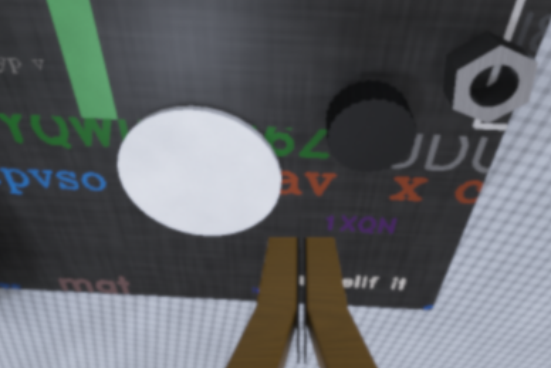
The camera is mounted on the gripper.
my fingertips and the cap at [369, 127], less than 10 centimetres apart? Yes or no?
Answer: yes
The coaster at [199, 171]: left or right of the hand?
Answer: left
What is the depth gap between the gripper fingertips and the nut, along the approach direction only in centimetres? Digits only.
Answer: 7.9
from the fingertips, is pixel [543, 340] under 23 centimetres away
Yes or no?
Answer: no
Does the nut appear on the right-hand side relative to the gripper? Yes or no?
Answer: yes
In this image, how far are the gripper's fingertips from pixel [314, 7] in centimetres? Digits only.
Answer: 10.1
